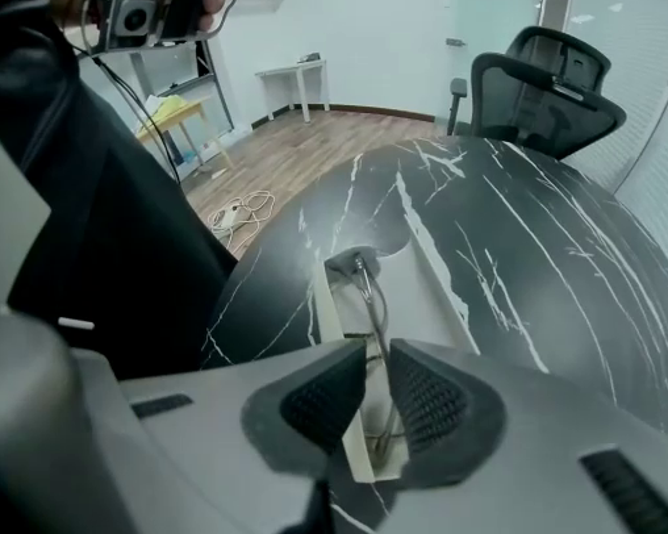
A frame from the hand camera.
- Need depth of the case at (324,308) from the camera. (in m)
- Looks like 0.165 metres.
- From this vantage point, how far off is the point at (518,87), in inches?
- About 10.2 inches from the camera.
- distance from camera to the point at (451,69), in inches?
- Close to 48.8 inches.
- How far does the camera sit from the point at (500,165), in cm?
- That's 24.3 centimetres.
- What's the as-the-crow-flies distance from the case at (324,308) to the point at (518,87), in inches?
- Best guess: 28.6 inches.
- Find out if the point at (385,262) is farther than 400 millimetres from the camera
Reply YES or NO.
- NO
